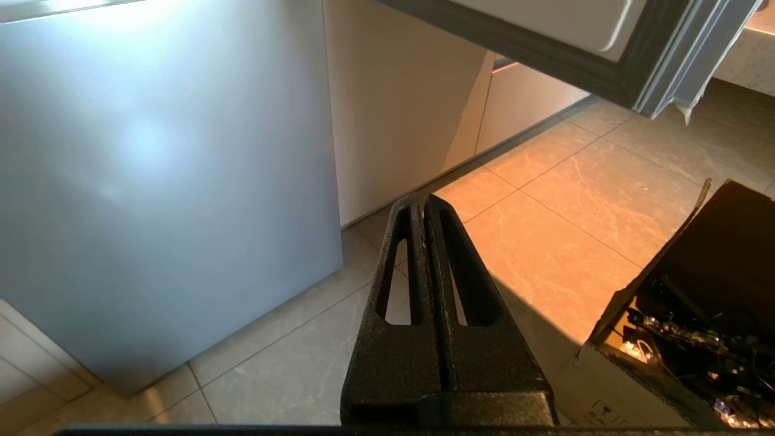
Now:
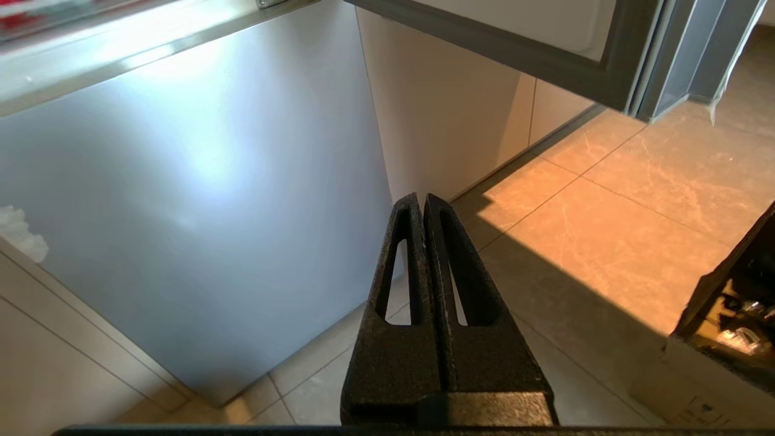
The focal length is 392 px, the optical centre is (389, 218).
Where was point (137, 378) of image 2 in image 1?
[31, 363]
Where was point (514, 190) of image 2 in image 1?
[457, 196]
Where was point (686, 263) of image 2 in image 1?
[602, 279]
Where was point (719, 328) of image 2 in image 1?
[623, 339]
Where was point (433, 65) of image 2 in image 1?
[392, 63]
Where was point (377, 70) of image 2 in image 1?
[336, 60]
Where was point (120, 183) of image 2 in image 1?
[32, 142]
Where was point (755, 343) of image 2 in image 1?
[650, 353]
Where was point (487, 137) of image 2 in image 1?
[437, 142]
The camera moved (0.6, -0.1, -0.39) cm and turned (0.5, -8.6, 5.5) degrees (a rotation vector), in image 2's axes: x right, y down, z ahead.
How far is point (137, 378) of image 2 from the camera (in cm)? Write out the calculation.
In image 1: (31, 363)
Lens distortion: small
Without the rotation = (31, 363) rotated by (-0.5, 8.6, -5.5) degrees = (139, 378)
Shift in x = 139 - 137 = 2 px, too small to triangulate
Depth ~ 85.3 cm
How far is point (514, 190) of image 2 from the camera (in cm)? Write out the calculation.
In image 1: (457, 196)
Lens distortion: small
Without the rotation = (457, 196) rotated by (-0.5, 8.6, -5.5) degrees = (517, 189)
Shift in x = 517 - 514 = 3 px, too small to triangulate
Depth ~ 134.7 cm
